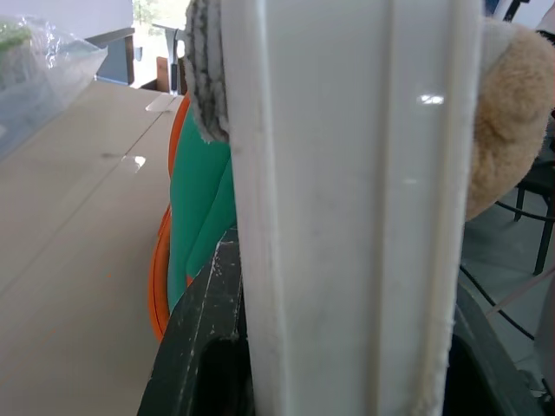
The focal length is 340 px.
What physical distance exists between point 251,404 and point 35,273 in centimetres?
32.7

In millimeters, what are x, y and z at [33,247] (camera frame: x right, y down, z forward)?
(-239, 37, 330)

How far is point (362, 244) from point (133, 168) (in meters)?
0.461

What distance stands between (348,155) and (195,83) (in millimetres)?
31

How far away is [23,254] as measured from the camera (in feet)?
1.056

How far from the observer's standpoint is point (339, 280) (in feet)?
0.190

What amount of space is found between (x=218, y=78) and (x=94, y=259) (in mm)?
325

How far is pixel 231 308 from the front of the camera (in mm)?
63

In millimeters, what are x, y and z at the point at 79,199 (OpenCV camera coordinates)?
(-231, -11, 396)

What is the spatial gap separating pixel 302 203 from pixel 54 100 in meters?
0.599

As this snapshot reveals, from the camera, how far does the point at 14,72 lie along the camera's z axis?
45.2 centimetres

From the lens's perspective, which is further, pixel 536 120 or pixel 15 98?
pixel 15 98

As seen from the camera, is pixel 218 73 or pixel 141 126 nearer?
pixel 218 73

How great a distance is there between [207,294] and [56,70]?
2.013 ft

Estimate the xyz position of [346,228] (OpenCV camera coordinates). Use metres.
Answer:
(0.011, 0.003, 0.057)

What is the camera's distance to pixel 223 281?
6.7 centimetres

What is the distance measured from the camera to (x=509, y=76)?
63 mm

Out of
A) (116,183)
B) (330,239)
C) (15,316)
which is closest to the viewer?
(330,239)

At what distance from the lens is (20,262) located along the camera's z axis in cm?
31.4

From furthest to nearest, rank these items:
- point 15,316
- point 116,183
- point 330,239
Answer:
point 116,183, point 15,316, point 330,239

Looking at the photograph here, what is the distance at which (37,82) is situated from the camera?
1.616ft

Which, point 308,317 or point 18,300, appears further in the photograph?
point 18,300

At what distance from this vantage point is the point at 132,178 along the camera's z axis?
1.457ft
